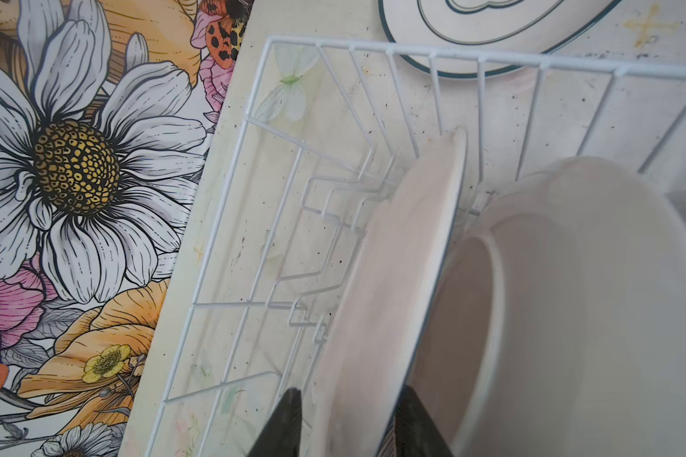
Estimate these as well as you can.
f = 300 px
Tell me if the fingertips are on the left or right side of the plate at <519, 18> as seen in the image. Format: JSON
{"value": "left"}
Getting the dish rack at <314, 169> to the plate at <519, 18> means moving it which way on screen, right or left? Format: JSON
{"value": "right"}
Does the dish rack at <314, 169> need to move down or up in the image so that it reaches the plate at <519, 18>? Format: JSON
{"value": "up"}
